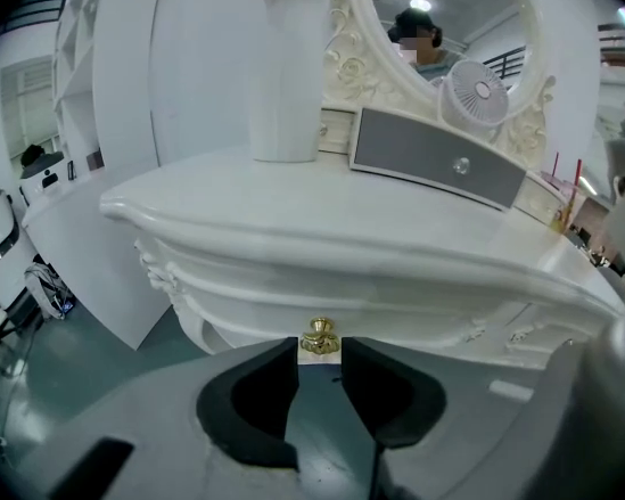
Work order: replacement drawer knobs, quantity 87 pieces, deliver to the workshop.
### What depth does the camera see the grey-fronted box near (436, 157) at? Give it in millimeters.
I'd say 150 mm.

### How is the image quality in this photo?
Brightly lit, slightly soft, with wide-angle distortion.

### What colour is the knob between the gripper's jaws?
The knob is gold.

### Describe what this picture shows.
A gripper with black-tipped jaws is at the gold knob of a white dressing table, which has an ornate mirror, a small fan and a grey-fronted drawer on top.

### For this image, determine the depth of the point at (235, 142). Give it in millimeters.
Around 486 mm.

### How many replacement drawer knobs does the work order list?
The work order lists 87 pieces.

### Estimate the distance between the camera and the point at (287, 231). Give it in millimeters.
It's 84 mm away.

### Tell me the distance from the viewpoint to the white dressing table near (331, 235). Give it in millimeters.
83 mm from the camera.

